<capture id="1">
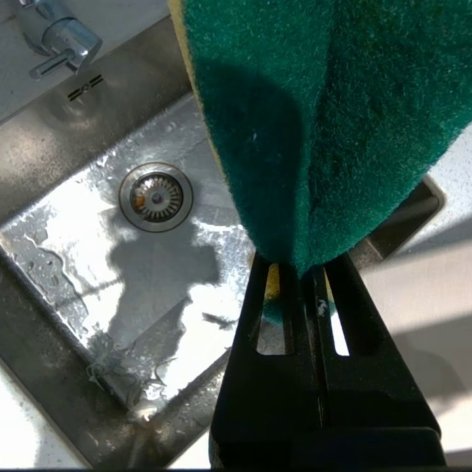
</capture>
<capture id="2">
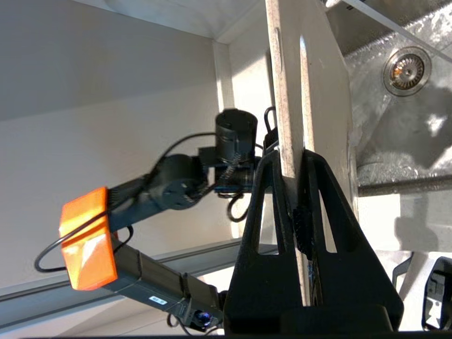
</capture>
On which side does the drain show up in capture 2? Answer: right
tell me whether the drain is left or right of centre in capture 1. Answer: left
